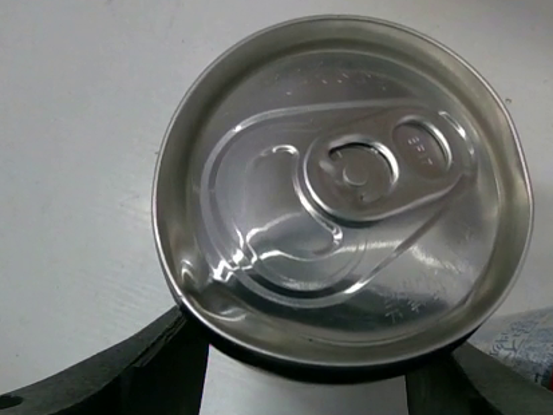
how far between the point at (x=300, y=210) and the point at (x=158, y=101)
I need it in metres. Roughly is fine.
0.19 metres
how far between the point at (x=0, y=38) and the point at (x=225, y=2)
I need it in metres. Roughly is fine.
0.11 metres
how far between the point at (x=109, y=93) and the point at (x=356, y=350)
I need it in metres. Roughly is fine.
0.21 metres
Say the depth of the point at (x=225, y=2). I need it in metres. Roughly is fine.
0.28 metres
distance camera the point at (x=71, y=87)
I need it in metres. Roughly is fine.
0.27 metres
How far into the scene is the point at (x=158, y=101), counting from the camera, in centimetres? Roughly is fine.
27 centimetres
